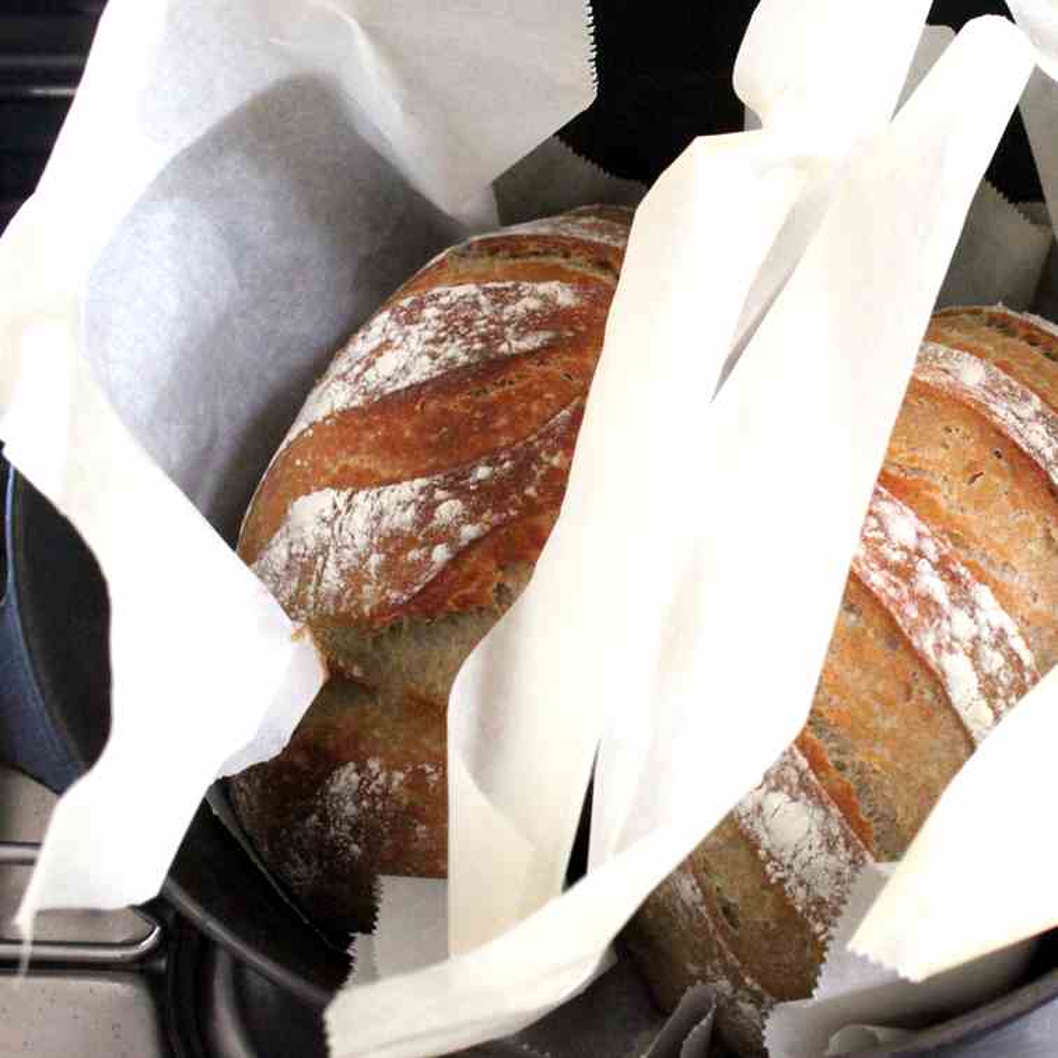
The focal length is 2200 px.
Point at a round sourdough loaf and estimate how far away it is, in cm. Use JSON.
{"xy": [414, 538], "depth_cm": 63.7}
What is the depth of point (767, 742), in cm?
54.2
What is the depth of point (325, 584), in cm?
64.9
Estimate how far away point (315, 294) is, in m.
0.743
